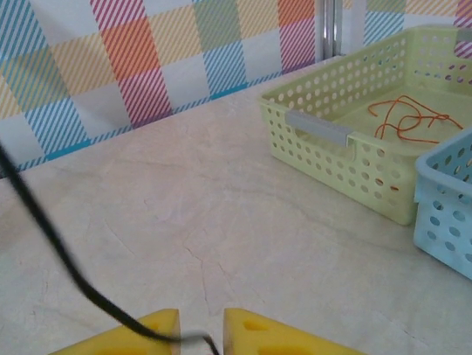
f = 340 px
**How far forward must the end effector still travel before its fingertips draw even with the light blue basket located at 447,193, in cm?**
Roughly 14.1 centimetres ahead of the tips.

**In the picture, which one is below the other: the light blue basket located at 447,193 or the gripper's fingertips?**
The gripper's fingertips appear below the light blue basket located at 447,193 in the picture.

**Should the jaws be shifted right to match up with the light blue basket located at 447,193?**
Yes.

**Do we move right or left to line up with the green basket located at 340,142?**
Right.

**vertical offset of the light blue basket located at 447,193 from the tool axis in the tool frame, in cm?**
Go 2.7 centimetres down.

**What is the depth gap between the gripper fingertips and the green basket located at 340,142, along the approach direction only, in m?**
Approx. 0.227 metres.

